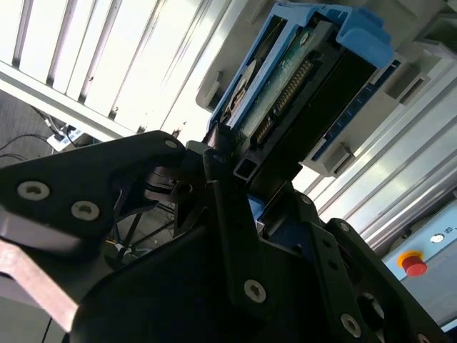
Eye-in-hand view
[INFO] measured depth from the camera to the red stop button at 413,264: 0.395 m
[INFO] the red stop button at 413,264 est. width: 0.027 m
